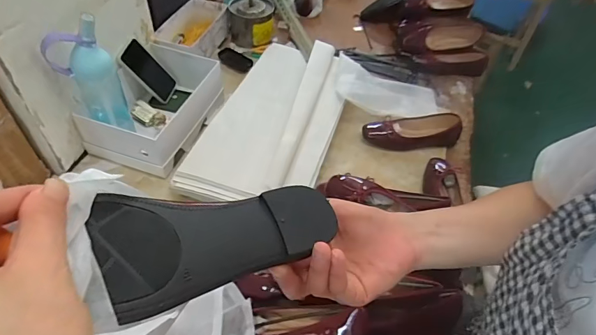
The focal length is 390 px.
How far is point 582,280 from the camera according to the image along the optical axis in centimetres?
26.3

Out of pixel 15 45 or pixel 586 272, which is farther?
pixel 15 45

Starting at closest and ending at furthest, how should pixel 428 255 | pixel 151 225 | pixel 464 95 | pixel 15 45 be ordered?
1. pixel 151 225
2. pixel 428 255
3. pixel 15 45
4. pixel 464 95

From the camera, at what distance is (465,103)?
1.18 metres

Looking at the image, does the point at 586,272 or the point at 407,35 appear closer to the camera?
the point at 586,272

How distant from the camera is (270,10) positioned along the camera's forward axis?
1.23 metres

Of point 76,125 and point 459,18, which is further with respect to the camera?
point 459,18

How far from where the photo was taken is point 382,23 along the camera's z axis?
1.41 meters

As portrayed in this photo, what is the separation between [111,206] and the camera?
234mm

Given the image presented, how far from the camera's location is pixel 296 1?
1419 mm

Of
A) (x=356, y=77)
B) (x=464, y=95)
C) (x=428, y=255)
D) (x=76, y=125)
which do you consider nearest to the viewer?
(x=428, y=255)

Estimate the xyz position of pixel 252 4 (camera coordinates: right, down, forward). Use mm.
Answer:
(-143, -508, 1216)

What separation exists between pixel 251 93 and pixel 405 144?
40.5 cm

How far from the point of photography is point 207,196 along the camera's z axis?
78.9cm

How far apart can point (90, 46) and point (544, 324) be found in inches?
30.50

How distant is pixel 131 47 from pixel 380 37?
840 millimetres

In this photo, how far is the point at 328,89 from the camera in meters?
0.99

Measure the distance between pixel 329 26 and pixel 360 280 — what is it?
3.971ft

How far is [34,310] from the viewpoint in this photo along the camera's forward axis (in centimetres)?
14.1

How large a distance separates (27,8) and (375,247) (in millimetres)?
683

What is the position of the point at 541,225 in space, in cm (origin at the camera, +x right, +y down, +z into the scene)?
(20.3, 4.8, 32.5)

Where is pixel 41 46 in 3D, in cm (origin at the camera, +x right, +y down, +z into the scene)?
(-44.6, -21.0, 67.8)

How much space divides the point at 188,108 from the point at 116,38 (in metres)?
0.22
